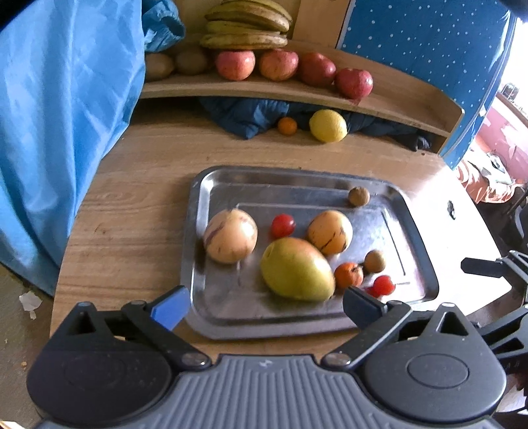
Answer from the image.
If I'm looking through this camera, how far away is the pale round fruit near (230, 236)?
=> 21.1cm
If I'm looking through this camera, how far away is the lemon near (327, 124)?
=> 35.5cm
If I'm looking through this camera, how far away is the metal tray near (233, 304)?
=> 21.5cm
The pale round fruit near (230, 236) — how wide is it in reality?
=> 5.1cm
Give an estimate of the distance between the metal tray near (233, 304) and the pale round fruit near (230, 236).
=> 6.3cm
